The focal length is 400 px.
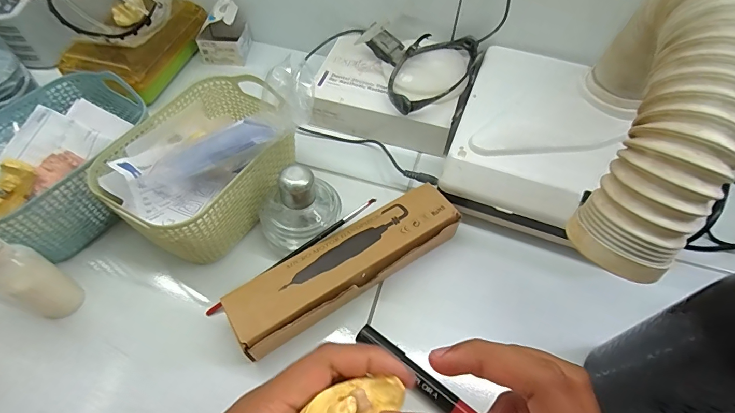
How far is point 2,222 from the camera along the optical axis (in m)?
0.299

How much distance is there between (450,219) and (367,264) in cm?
8.8

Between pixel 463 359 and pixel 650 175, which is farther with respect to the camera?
pixel 650 175

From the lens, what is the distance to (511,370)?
0.562 ft

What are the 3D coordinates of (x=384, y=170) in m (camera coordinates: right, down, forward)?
(0.020, -0.042, 0.466)

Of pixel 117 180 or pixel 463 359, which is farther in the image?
pixel 117 180

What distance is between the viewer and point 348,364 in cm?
19.0

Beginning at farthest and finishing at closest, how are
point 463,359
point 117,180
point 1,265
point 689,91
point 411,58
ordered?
1. point 411,58
2. point 117,180
3. point 1,265
4. point 689,91
5. point 463,359

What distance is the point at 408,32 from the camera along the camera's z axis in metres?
0.486

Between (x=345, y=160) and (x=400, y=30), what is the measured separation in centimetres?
17.4

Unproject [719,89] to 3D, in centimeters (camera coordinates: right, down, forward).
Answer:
(18.7, -6.2, 21.1)

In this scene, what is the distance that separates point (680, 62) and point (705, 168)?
0.212 feet

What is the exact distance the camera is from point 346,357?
0.190 m

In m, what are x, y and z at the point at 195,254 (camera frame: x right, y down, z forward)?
(-0.151, 0.042, 0.346)

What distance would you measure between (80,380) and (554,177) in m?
0.432

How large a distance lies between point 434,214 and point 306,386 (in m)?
0.213

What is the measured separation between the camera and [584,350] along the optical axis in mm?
328

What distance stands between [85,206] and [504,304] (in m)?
0.386

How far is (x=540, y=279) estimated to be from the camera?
35.7 cm

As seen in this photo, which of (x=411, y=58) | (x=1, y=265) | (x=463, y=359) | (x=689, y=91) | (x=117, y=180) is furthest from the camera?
(x=411, y=58)

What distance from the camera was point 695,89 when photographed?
0.216 m

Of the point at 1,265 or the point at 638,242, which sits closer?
the point at 638,242

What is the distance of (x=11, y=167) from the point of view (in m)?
0.338
